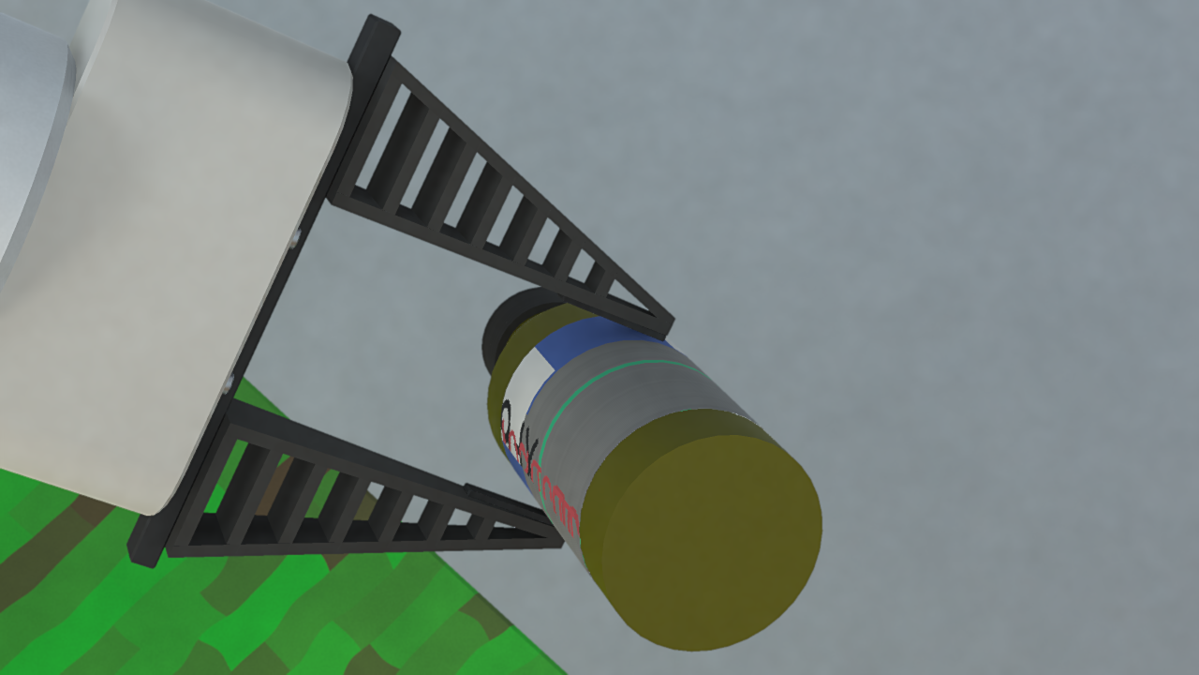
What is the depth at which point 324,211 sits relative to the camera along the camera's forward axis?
5.564 ft

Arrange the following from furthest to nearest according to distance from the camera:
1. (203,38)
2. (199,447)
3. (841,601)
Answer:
(841,601), (199,447), (203,38)

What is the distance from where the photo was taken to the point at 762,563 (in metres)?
0.42

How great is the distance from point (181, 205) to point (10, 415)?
55mm

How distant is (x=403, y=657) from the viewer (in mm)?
793

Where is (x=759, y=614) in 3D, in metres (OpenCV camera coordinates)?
(0.033, 0.057, 0.425)

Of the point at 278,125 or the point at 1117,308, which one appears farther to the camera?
the point at 1117,308

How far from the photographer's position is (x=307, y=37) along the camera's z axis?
5.766 feet

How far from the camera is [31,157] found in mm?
383

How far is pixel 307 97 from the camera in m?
0.41

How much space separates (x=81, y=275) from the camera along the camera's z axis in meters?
0.41

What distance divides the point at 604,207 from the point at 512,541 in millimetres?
1234

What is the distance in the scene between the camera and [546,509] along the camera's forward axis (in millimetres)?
450

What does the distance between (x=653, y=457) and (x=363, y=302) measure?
1275 millimetres

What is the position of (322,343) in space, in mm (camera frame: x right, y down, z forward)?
(-223, 5, 1652)

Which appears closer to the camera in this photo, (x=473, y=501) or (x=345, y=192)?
(x=345, y=192)

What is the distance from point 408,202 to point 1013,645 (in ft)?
1.98
